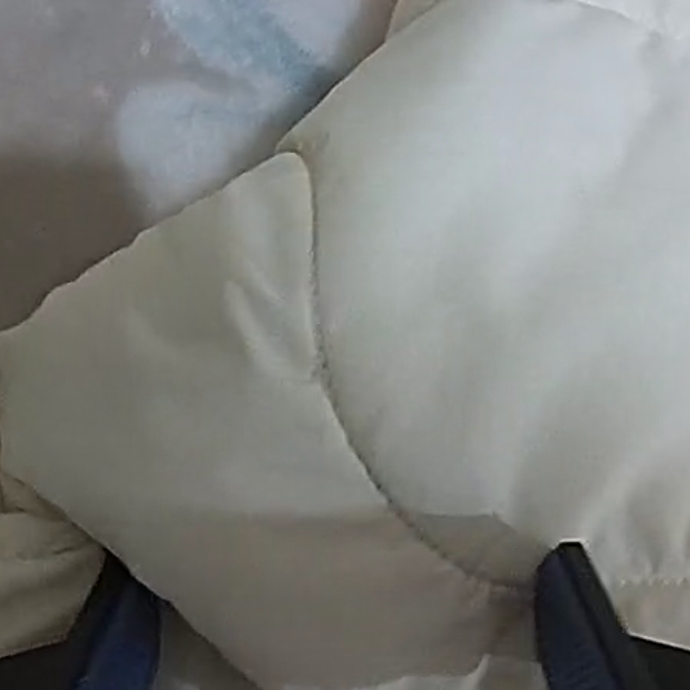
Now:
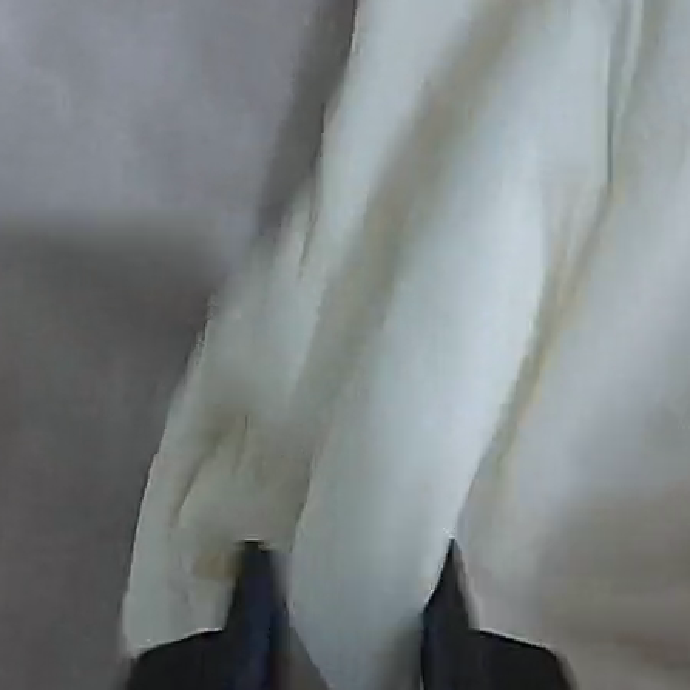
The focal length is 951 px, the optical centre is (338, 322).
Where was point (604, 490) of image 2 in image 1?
out of view
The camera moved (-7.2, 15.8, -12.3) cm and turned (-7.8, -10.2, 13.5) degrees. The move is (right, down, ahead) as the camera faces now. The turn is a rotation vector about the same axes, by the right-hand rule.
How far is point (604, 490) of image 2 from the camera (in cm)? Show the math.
In image 1: out of view, so can't triangulate
Estimated depth ≈ 16.5 cm
